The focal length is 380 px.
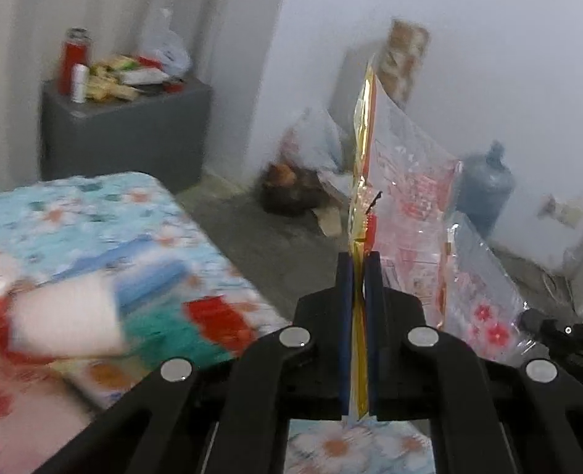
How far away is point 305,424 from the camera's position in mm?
318

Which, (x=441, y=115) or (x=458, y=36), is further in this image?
(x=441, y=115)

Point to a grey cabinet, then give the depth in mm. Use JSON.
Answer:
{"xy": [124, 137], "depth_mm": 1023}

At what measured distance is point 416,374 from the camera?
7.6cm

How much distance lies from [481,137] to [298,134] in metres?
0.795

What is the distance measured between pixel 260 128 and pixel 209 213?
39.2 centimetres

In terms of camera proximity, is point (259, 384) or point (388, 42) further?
point (388, 42)

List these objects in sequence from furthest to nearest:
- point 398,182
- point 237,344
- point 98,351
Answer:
1. point 237,344
2. point 98,351
3. point 398,182

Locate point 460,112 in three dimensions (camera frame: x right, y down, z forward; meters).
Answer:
(0.717, -0.525, 1.443)

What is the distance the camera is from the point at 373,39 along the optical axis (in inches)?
59.73

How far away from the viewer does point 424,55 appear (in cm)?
142.4

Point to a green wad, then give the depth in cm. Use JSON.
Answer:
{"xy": [173, 328], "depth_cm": 33.3}

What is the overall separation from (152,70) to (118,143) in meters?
0.299

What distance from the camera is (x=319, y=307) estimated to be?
9.9cm

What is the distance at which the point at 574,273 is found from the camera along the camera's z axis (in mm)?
1425

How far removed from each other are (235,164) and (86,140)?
700 millimetres

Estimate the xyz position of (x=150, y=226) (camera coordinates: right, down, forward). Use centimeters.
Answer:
(-19.2, -0.9, 49.3)

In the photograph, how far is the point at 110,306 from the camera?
262 mm

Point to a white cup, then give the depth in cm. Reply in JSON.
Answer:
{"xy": [62, 322], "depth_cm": 24.7}

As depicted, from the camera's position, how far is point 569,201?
1.327 meters
